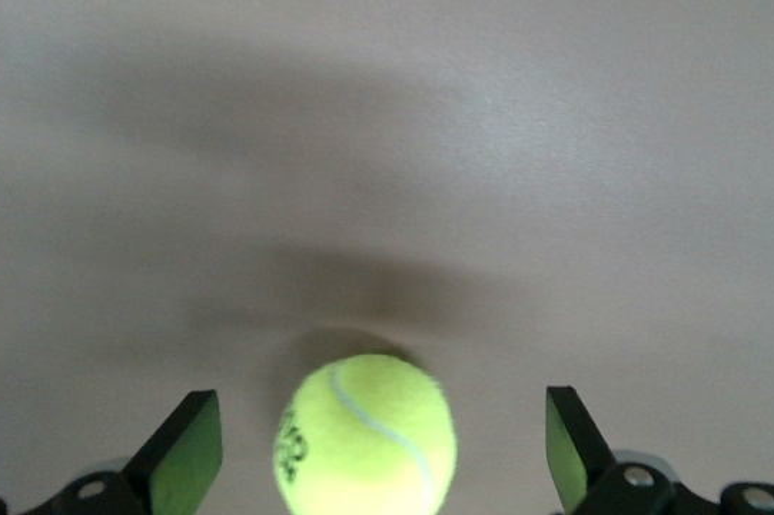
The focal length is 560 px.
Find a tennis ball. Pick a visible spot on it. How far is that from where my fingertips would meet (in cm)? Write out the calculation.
Where the fingertips would meet: pixel (383, 398), depth ≈ 16.4 cm
Tennis ball: pixel (366, 444), depth ≈ 19.0 cm
Ahead = object depth - fingertip depth = 19.0 - 16.4 = 2.6 cm
Right of the fingertips ≈ -0.7 cm
Down from the fingertips ≈ 2.6 cm
Distance = sqrt(ahead^2 + right^2 + down^2) = sqrt(2.6^2 + (-0.7)^2 + 2.6^2) = 3.7 cm
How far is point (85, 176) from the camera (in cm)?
22.0
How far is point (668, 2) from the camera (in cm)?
22.4
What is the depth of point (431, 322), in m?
0.238
